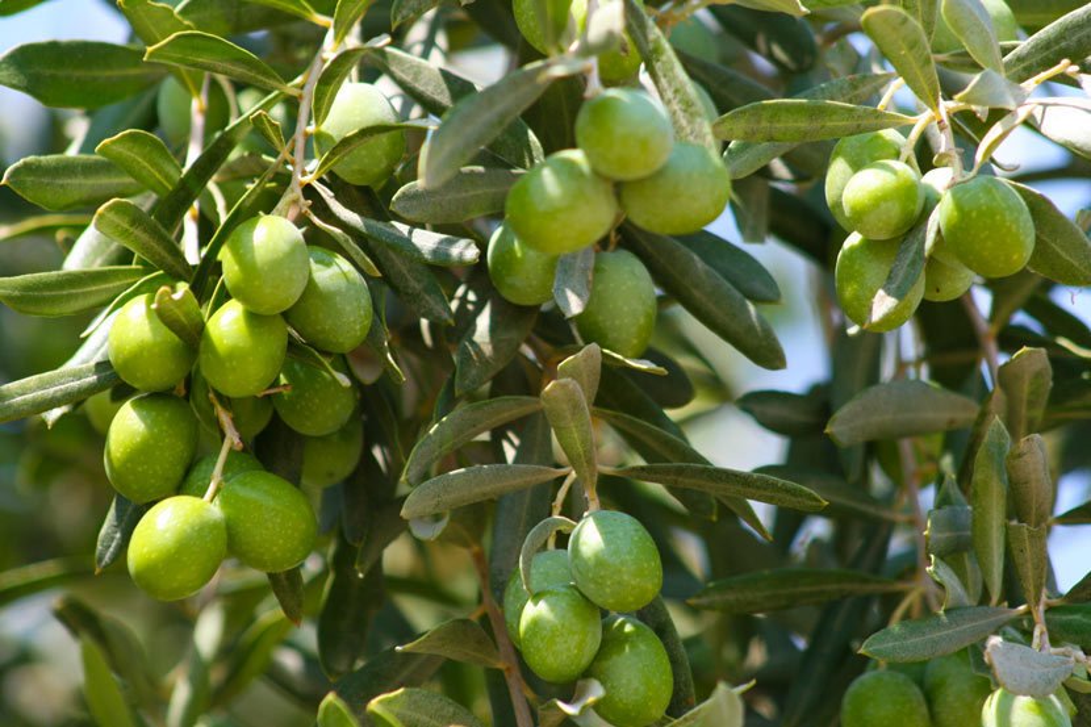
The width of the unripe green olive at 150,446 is 1.8 centimetres.
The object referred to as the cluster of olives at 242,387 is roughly 8.0 centimetres long.
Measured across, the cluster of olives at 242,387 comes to 5.5 centimetres.
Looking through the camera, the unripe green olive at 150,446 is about 40.5 centimetres away.
